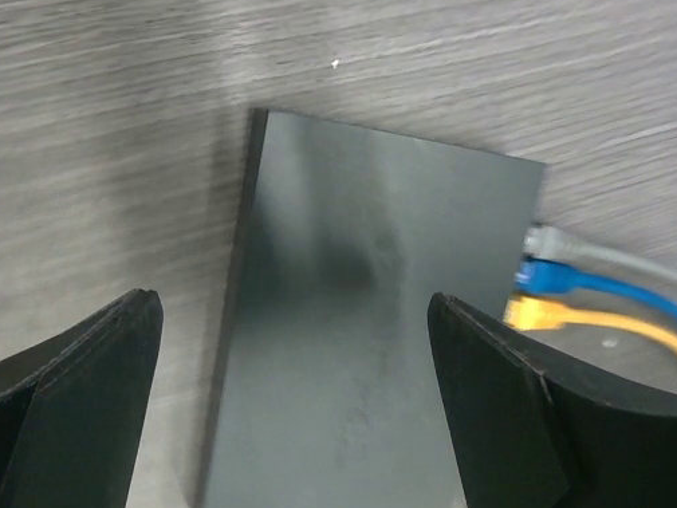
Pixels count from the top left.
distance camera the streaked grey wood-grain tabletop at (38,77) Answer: Around 14.9 cm.
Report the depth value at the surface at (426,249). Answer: Around 17.6 cm.
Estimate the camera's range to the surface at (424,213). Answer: Around 17.2 cm.
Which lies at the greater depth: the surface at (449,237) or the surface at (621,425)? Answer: The surface at (449,237).
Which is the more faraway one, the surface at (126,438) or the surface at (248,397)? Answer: The surface at (248,397).
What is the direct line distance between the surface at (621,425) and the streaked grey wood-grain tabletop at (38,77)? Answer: Around 16.6 cm.
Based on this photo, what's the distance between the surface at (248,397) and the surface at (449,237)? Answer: Around 8.4 cm.
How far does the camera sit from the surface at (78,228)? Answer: Around 16.4 cm.
